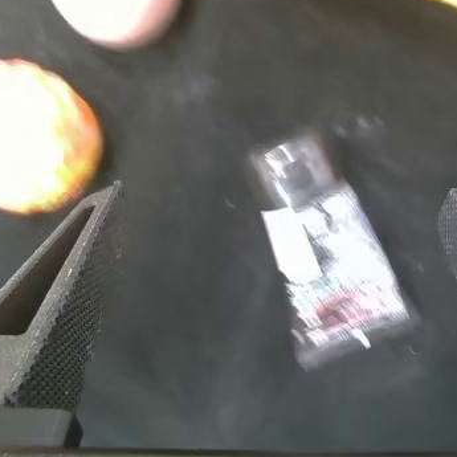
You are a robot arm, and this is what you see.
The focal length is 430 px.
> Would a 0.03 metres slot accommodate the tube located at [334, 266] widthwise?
No.
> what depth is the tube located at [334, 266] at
~22.6 centimetres.
